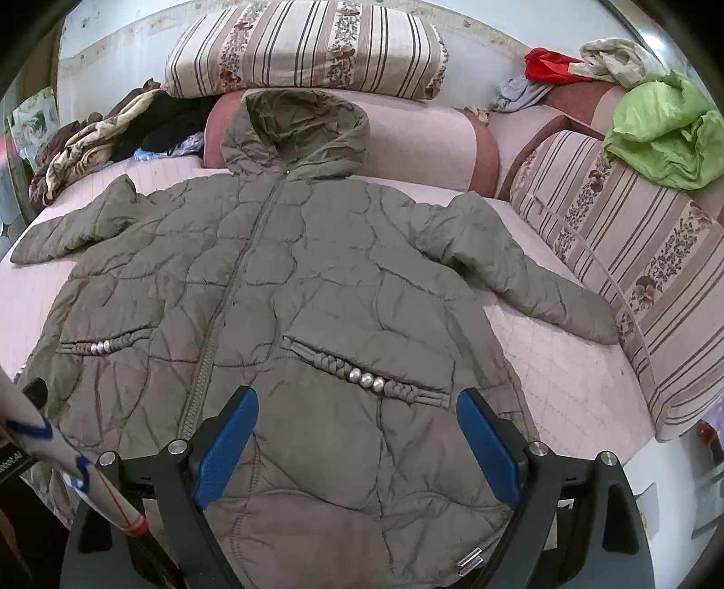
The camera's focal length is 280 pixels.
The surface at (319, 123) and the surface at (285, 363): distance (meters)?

About 0.524 m

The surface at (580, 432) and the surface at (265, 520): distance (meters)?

About 0.321 m

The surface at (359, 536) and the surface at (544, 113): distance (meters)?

About 0.981 m

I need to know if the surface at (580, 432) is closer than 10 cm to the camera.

No

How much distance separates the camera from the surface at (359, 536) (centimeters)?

About 12.8 cm

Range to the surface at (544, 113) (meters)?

About 0.520 m

